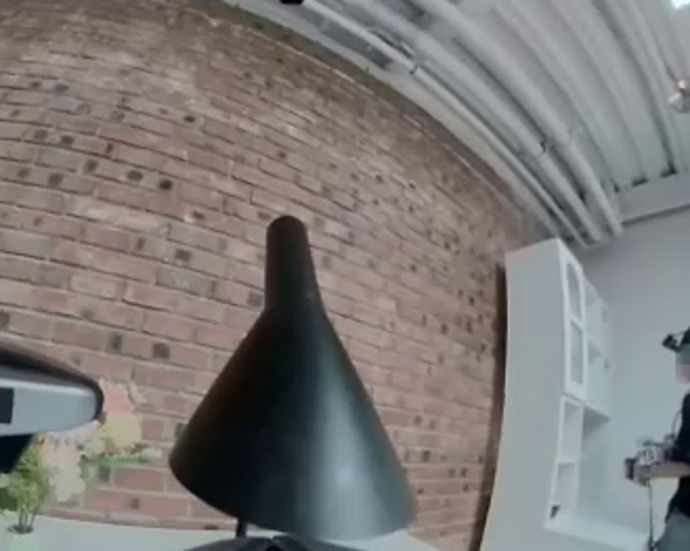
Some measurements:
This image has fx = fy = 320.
1. Given the spot at pixel x=61, y=411 and the spot at pixel x=447, y=382, return the one farther from the camera.
The spot at pixel x=447, y=382
2. i need the depth for the spot at pixel x=496, y=302
Roughly is fine.
154 cm
3. Give me the depth of the spot at pixel x=265, y=99. Roughly is fine.
103 cm
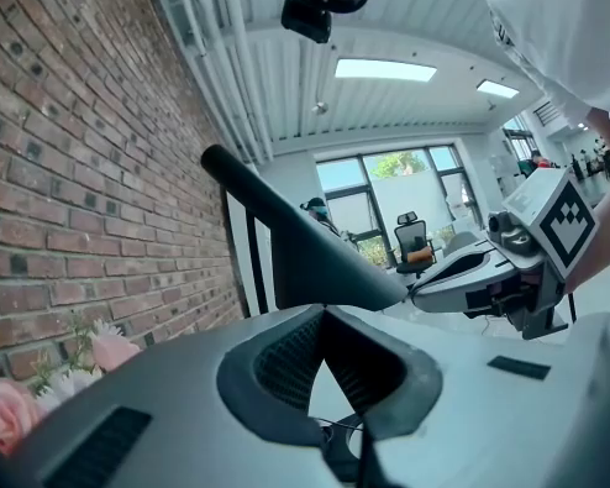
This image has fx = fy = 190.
4. Given the spot at pixel x=471, y=203 and the spot at pixel x=331, y=77, return the one farther from the camera.
The spot at pixel x=471, y=203
5. i need the depth for the spot at pixel x=316, y=188
Roughly is fine.
288 cm
6. Give me the depth of the spot at pixel x=258, y=90. Roughly is fine.
170 cm
